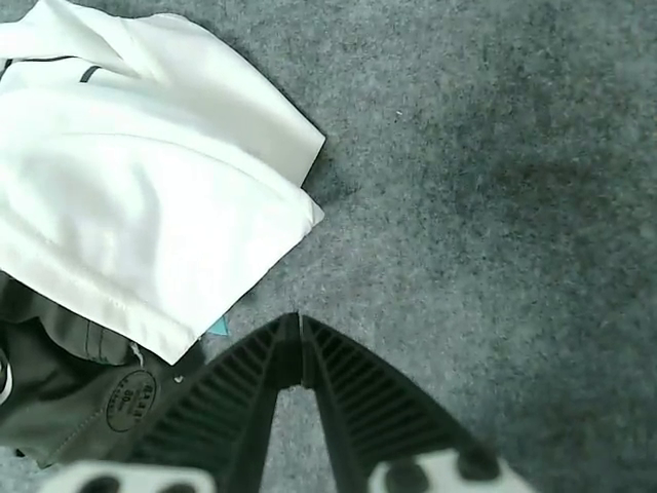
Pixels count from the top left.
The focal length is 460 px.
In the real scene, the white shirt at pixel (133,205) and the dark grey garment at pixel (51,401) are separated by 10.4 centimetres, point to point.
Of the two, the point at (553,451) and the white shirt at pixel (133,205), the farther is the point at (553,451).
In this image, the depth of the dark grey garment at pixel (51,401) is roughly 21.8 centimetres.
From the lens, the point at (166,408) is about 9.2 centimetres away.
